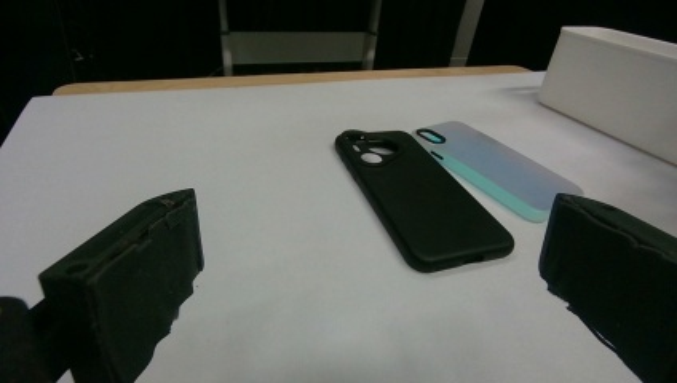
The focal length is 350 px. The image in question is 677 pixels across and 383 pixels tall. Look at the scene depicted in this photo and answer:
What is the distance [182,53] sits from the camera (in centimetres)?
152.2

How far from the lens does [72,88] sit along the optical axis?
41.7cm

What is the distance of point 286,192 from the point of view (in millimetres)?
257

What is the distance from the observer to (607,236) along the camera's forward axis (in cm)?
7.0

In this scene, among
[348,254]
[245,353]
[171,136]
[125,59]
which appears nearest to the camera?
[245,353]

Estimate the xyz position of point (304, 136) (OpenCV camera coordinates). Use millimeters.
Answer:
(-31, -52, 330)

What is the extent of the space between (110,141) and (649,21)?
134.5 cm

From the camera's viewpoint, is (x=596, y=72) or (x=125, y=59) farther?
(x=125, y=59)

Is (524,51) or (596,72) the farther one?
(524,51)

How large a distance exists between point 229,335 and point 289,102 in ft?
0.94

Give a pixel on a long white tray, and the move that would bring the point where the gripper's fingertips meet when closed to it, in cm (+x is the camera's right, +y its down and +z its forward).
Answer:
(613,88), offset (30.1, -12.2, 27.3)

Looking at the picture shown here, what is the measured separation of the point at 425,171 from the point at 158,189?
0.661 feet

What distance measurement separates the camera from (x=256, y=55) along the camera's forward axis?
5.529 ft

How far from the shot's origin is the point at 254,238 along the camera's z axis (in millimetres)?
215

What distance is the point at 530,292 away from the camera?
0.20 m

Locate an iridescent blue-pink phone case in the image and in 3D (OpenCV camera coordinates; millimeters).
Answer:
(500, 168), at (142, -20, 300)

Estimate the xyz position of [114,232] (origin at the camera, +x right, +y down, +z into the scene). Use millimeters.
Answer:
(-44, 8, 69)

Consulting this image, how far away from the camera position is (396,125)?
0.37 metres

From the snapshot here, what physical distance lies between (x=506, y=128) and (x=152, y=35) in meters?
1.64

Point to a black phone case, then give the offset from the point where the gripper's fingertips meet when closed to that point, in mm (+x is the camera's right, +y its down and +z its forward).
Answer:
(423, 198), offset (52, -1, 136)
